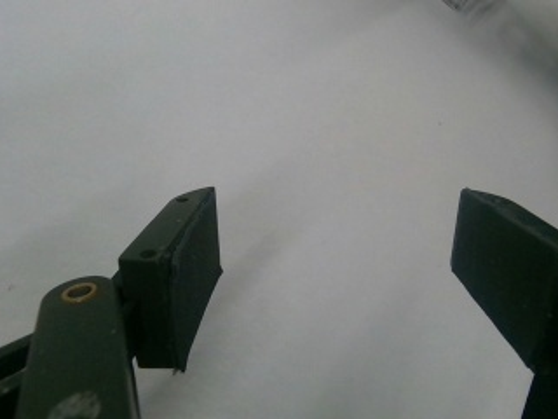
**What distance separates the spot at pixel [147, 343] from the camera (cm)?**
about 7.5 centimeters

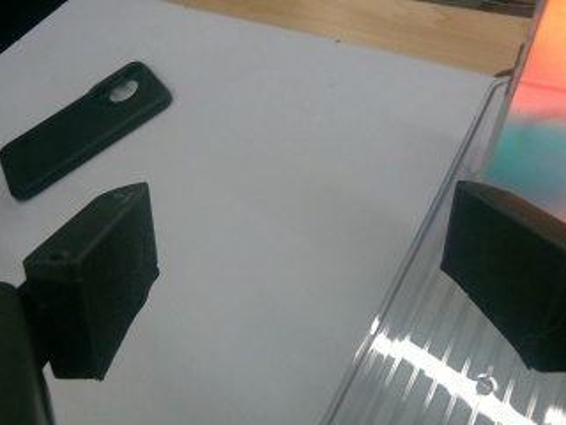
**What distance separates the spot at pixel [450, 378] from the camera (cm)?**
about 18.7 centimeters

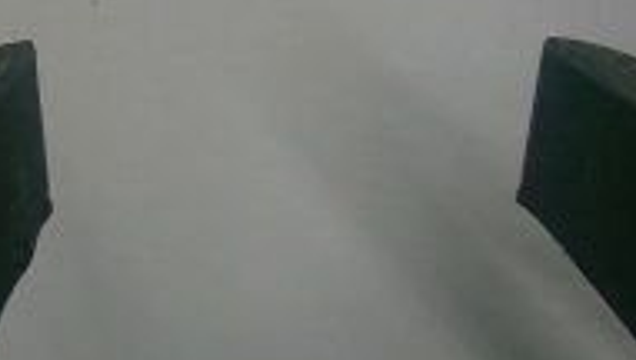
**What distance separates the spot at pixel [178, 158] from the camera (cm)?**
about 16.2 centimeters

